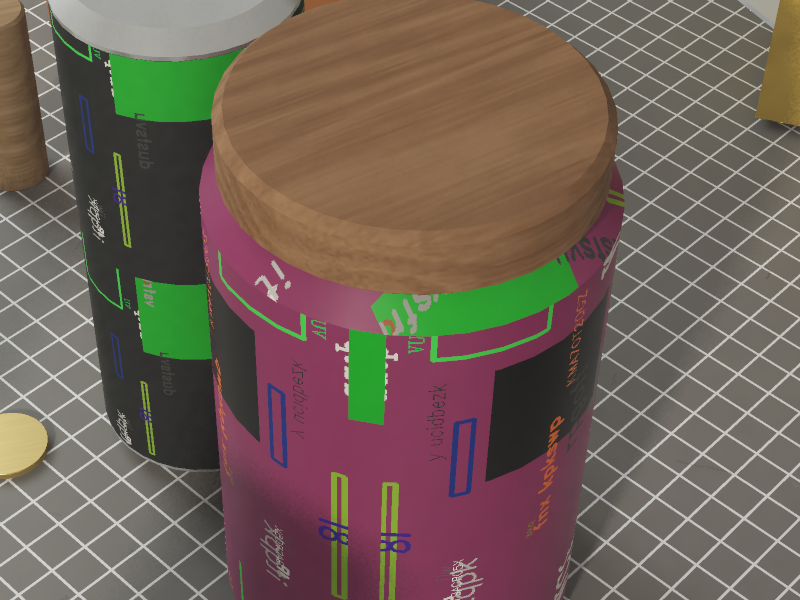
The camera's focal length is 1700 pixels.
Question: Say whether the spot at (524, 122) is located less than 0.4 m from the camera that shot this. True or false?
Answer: True

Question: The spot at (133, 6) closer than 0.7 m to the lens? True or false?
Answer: True

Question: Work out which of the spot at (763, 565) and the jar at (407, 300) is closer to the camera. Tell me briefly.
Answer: I'd say the jar at (407, 300).

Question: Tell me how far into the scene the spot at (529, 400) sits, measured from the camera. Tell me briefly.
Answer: That's 0.318 m.

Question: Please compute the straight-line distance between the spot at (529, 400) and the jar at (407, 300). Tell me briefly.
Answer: 0.036 m

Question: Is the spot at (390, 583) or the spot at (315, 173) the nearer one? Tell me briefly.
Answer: I'd say the spot at (315, 173).

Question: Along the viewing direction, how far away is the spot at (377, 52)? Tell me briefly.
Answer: It's about 0.322 m away.

